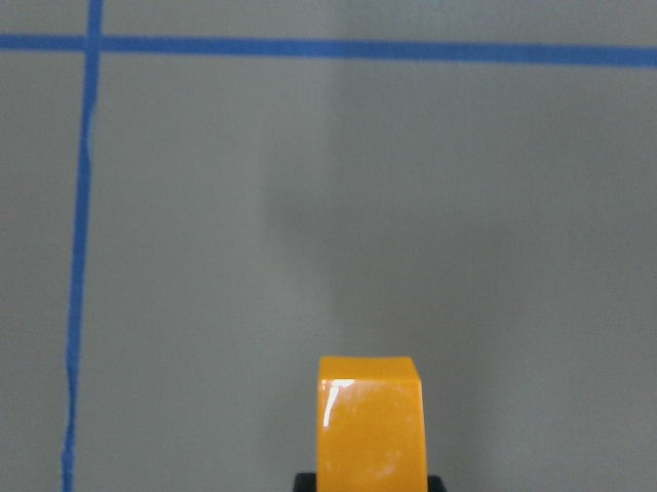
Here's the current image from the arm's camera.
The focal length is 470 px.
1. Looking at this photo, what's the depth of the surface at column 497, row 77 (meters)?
0.250 m.
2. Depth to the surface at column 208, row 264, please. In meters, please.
0.281 m.
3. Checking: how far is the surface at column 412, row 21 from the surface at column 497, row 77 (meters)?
0.055 m.
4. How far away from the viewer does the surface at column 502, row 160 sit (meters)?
0.251 m.
